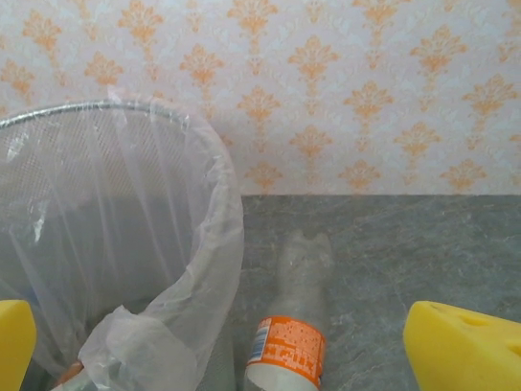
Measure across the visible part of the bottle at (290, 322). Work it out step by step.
True size ≈ 6.6 cm
Opposite edges: (262, 319), (327, 327)
Size in the image = √((327 − 262)² + (327 − 319)²) = 65 px
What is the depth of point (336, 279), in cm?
47.1
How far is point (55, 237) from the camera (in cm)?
36.7
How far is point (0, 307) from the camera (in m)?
0.08
